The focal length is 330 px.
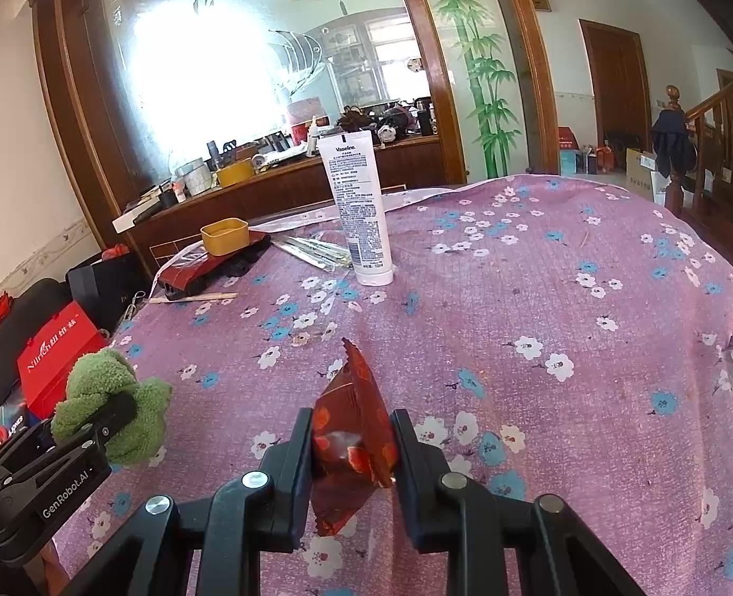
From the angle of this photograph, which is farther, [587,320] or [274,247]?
[274,247]

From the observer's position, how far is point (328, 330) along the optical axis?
291mm

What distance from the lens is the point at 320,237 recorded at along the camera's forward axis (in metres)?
0.484

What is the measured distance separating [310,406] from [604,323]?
25.0cm

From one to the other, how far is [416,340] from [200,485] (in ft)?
0.653

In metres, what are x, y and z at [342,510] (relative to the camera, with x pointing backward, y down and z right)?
(-0.092, 0.071, -0.007)

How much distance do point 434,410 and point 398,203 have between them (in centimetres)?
41.6

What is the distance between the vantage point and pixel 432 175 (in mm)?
743

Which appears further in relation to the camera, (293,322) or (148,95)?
(148,95)

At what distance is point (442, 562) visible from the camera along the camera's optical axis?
0.116m

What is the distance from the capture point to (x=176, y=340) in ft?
1.138

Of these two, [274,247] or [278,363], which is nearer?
[278,363]

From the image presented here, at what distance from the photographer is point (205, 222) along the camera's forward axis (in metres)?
0.893

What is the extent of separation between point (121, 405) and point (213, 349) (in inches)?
6.45

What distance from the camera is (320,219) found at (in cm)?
54.3

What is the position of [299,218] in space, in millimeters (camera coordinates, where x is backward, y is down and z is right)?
(-577, -148, -120)

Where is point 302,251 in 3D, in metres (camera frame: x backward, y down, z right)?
(-0.464, -0.068, -0.092)

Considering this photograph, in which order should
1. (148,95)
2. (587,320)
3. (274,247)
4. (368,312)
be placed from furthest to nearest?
(148,95) → (274,247) → (368,312) → (587,320)

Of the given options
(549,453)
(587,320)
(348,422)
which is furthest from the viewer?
(587,320)

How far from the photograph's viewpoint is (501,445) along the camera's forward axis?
0.160m

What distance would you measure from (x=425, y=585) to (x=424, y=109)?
833 millimetres

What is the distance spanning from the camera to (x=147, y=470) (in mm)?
191
